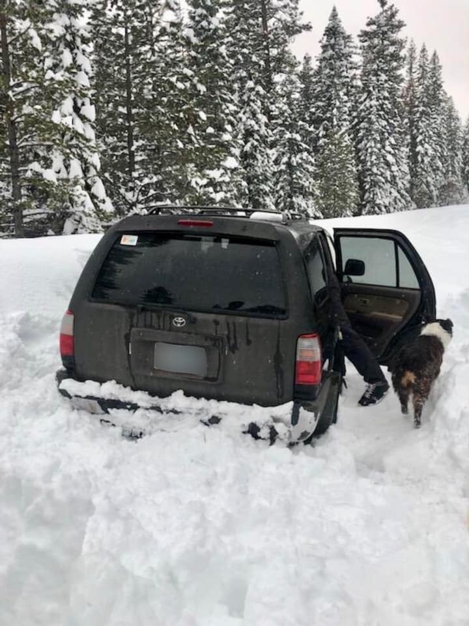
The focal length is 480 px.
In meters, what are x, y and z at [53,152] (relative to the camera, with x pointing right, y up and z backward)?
(-5.81, 5.12, -15.30)

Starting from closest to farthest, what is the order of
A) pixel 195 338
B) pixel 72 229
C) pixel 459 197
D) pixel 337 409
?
1. pixel 195 338
2. pixel 337 409
3. pixel 72 229
4. pixel 459 197

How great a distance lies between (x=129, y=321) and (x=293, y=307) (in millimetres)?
1195

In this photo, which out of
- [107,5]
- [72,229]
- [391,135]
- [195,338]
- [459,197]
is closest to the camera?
[195,338]

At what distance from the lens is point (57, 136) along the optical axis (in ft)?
45.6

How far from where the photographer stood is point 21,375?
487cm

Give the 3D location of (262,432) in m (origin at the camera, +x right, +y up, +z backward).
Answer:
(0.20, -0.84, -3.34)

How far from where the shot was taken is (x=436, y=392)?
179 inches

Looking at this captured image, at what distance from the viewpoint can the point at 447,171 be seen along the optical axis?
6312 centimetres

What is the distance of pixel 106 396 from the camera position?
11.7 ft

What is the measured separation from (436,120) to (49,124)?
54.2m

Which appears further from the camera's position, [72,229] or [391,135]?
[391,135]

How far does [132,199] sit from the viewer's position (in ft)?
67.2

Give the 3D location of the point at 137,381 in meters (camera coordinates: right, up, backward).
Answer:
(-0.72, -0.50, -3.51)

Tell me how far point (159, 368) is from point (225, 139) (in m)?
22.3

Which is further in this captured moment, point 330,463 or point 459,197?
point 459,197

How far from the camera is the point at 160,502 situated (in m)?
3.00

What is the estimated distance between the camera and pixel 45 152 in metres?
15.3

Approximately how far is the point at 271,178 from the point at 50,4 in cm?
1565

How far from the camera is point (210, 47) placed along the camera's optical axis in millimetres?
23656

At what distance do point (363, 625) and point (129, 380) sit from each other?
2.12 m

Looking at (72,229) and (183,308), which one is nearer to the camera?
(183,308)

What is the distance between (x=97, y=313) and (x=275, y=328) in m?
1.35
